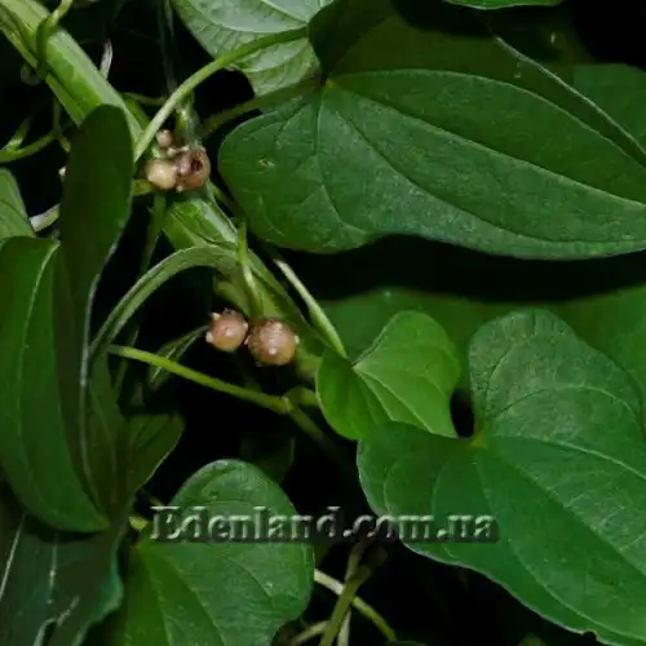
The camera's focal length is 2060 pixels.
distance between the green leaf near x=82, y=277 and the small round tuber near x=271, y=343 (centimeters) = 5.8
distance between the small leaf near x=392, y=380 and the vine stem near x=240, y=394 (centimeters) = 2.3
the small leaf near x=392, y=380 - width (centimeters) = 2.2
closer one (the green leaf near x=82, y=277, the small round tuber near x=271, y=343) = green leaf
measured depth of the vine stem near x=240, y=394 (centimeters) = 31.3
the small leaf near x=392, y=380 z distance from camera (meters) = 0.317
